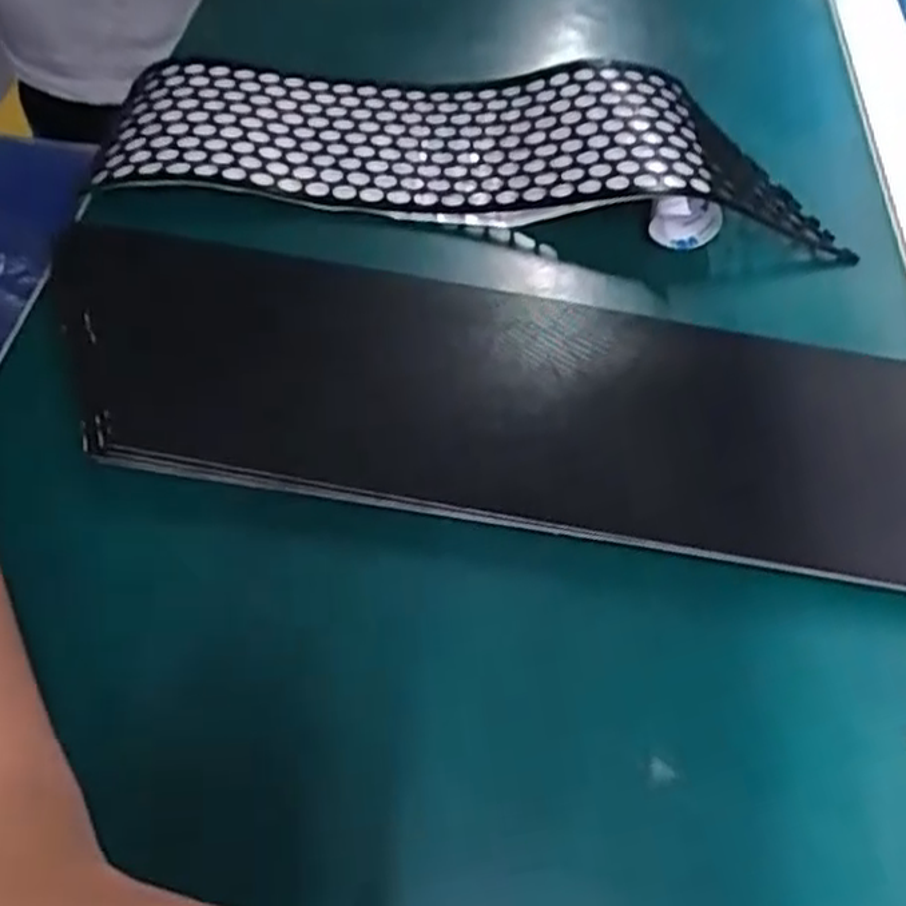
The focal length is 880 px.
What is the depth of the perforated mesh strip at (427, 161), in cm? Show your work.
Edge pixels: (91, 175), (849, 248)
Real size ≈ 34.1 cm
Size in pixels = √((849 − 91)² + (248 − 175)²) = 762 px
Depth = focal length × real size ÷ size in pixels = 880 × 34.1 ÷ 762 = 39.4 cm
